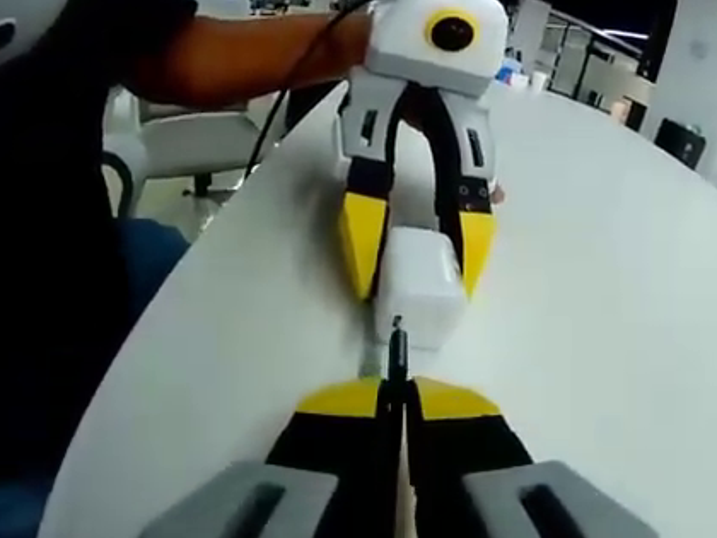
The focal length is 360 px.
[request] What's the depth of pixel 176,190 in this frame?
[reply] 139.9 cm
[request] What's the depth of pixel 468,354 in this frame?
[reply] 16.8 cm
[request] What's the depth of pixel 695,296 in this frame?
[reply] 22.8 cm
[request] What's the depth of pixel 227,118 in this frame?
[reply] 129.7 cm
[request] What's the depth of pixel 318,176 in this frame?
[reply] 29.1 cm
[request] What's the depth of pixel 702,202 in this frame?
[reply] 50.4 cm
